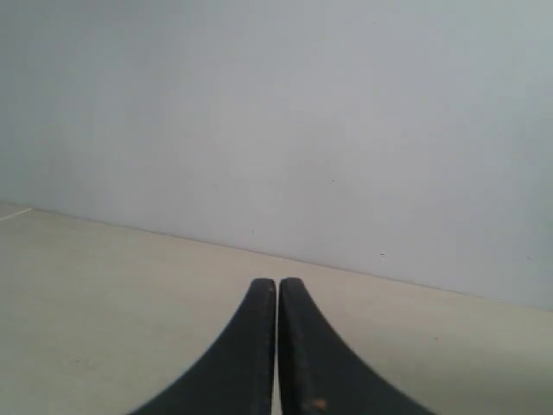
**Question:** Assess if pixel (142, 149) is at a larger distance from the camera than pixel (49, 184). Yes or no?
**Answer:** no

**Question:** how far is pixel (325, 243) from pixel (49, 184) in real life
Use cm.
**Answer:** Approximately 65.0 cm.

**Question:** If I drew a straight line from pixel (142, 149) to pixel (240, 271), how long would it be? Use cm.
**Answer:** It comes to 31.4 cm.

**Question:** what is distance of pixel (325, 243) to the camera
Use cm.
**Answer:** Estimated at 76.6 cm.

**Question:** Is pixel (52, 113) out past 150 cm from the camera? Yes or no?
**Answer:** no

**Question:** Pixel (240, 271) — depth? Use cm.
**Answer:** Estimated at 75.0 cm.

**Question:** If I'm looking through this camera, how far away is pixel (408, 198)? Use cm.
**Answer:** 67.9 cm.

